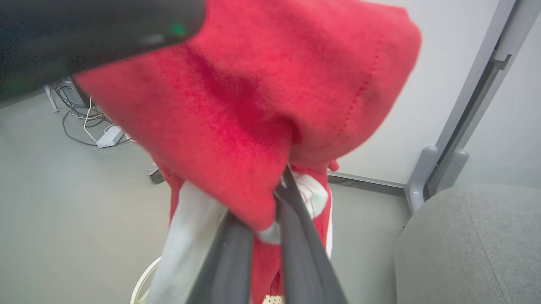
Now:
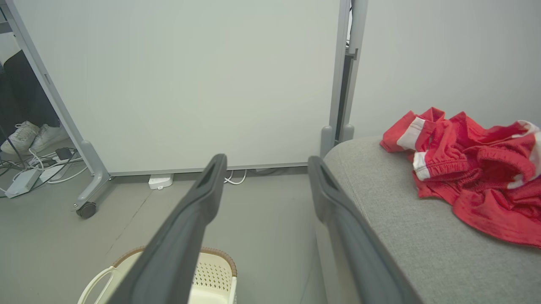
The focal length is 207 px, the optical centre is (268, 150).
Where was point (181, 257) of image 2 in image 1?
on the gripper
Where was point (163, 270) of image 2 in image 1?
on the gripper
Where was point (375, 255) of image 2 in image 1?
on the gripper
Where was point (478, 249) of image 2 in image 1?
out of view
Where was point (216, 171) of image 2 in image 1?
on the gripper
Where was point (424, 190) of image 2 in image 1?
out of view
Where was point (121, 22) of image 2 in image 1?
out of view
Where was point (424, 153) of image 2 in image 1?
out of view
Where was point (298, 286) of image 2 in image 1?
out of view
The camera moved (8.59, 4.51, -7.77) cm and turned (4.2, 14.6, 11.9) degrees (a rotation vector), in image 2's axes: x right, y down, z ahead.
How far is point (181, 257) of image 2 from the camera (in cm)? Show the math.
Match in image 1: it moves with the camera, so can't triangulate
Estimated depth ≈ 6.1 cm
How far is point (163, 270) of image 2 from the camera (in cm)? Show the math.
Match in image 1: it moves with the camera, so can't triangulate
Estimated depth ≈ 5.6 cm
